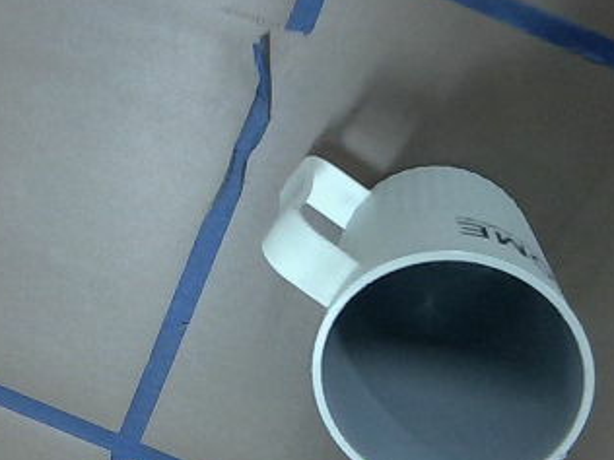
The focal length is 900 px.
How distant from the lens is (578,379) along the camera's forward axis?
273mm

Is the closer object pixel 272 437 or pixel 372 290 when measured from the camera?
pixel 372 290

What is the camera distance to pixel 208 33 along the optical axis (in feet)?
1.108

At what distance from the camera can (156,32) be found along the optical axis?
1.113ft

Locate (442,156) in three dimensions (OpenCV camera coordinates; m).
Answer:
(0.052, -0.029, 0.347)

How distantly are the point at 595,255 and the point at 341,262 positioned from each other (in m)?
0.131

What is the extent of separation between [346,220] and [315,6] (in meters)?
0.081

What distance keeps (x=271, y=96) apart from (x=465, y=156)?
78mm

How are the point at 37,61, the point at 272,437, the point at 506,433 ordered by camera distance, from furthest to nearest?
the point at 272,437 → the point at 37,61 → the point at 506,433

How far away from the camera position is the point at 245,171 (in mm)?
356

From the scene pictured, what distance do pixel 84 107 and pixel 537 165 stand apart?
6.99 inches

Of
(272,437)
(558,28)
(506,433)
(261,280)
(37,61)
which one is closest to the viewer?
(506,433)

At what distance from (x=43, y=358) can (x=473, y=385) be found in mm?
183

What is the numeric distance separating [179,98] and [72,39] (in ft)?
0.152

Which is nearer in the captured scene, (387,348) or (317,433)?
(387,348)

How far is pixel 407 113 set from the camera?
13.47 inches

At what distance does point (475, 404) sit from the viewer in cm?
32.4

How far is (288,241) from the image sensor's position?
27.7cm

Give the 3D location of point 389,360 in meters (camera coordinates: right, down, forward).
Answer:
(0.031, 0.049, 0.347)

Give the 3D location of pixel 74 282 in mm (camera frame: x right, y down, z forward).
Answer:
(-97, 22, 379)

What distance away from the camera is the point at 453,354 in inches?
14.19

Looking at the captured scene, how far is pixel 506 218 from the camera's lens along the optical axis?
30.5 centimetres

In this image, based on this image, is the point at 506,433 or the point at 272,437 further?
the point at 272,437
